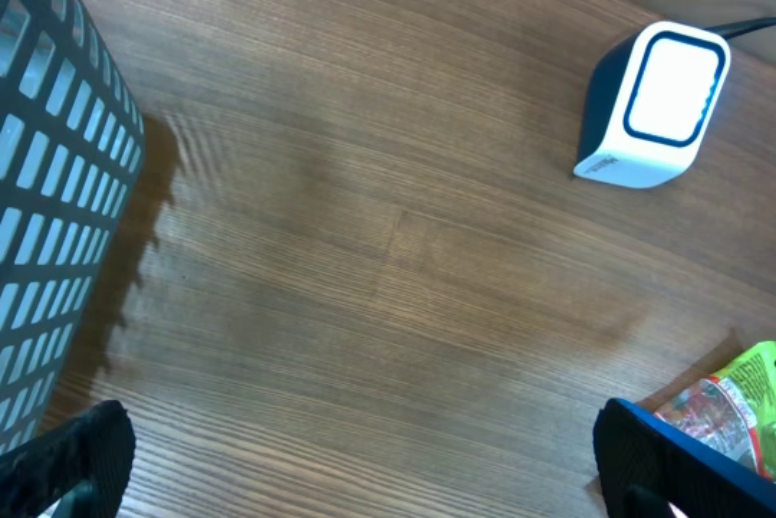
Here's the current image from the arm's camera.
[request] What's the end-effector-frame vertical offset between the gripper's line and the white barcode scanner?
[reply] Up: 42 mm.
[request] what's the side-to-side gap from the fingers to the white barcode scanner
[reply] Right: 243 mm.
[request] How much more forward travel do the fingers need to be level with the white barcode scanner?
[reply] 341 mm.
